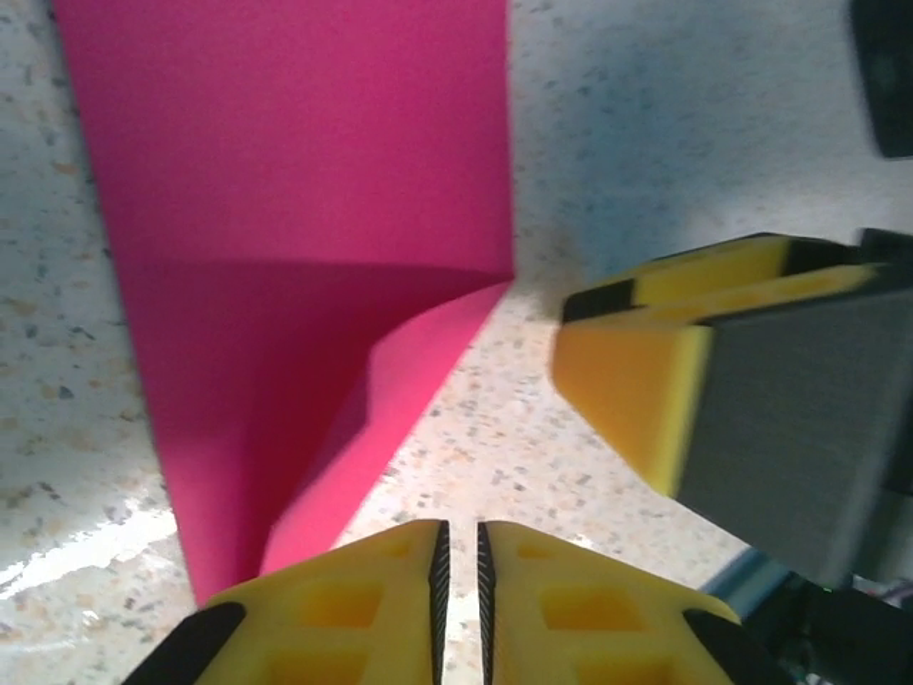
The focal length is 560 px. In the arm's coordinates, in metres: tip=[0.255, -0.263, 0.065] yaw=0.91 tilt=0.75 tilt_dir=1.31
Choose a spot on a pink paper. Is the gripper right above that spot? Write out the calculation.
Pink paper: pixel (303, 157)
Spot straight below the gripper: (321, 450)
Gap right in the image ≈ -0.002 m
Gap up in the image ≈ 0.067 m
Image right, in the arm's axes = (cos(yaw), sin(yaw)) = (cos(0.91), sin(0.91)) = (0.614, 0.790)
Image up, in the arm's axes = (-sin(yaw), cos(yaw)) = (-0.790, 0.614)
Move = gap right · image right + gap up · image up = -0.002 · (0.614, 0.790) + 0.067 · (-0.790, 0.614) = (-0.054, 0.040) m
Goal = tip + move = (0.255, -0.263) + (-0.054, 0.040) = (0.201, -0.223) m
Length of the move = √((-0.054)² + 0.040²) = 0.067 m
Lined up (within 0.02 m)? 0.067 ≥ 0.02, so no
